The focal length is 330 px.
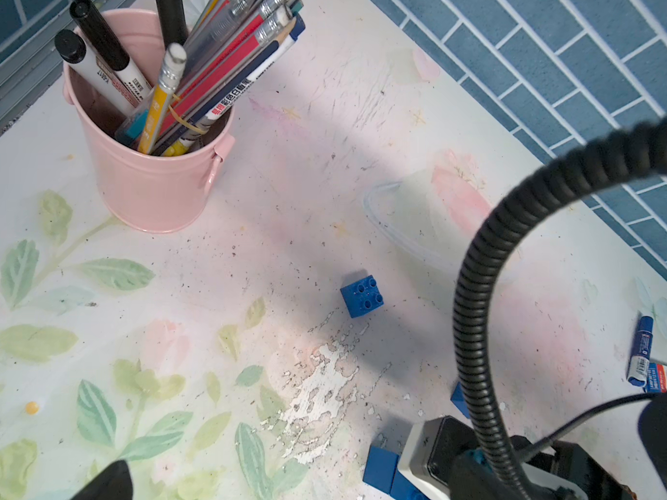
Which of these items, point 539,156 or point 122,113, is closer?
point 122,113

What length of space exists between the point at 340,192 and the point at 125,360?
265 millimetres

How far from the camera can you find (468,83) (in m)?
0.56

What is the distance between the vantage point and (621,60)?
19.28 inches

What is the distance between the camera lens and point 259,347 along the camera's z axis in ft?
0.94

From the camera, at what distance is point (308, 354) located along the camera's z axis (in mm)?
307

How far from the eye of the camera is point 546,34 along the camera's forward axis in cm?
49.3

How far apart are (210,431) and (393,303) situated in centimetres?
22.3

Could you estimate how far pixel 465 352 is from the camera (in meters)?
0.10

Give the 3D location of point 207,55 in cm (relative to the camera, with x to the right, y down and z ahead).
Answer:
(-6.9, -9.8, 17.8)

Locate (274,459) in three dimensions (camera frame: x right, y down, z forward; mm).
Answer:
(-52, 170, 265)

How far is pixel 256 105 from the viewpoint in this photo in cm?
35.7

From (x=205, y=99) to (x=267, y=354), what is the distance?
0.20 metres

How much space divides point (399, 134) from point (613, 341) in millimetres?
460

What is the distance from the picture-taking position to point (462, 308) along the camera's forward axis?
9.1 cm

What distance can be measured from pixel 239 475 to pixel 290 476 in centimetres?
4.6

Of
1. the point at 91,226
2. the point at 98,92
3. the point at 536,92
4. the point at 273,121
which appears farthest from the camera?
the point at 536,92

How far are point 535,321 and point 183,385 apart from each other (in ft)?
1.52

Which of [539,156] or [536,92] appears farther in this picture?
[539,156]

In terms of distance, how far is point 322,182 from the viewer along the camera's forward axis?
372 mm

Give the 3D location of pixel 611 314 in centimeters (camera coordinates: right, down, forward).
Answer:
(43.9, 9.9, 58.1)

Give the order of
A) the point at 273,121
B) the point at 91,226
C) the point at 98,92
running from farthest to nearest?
the point at 273,121
the point at 91,226
the point at 98,92

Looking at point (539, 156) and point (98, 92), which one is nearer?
point (98, 92)
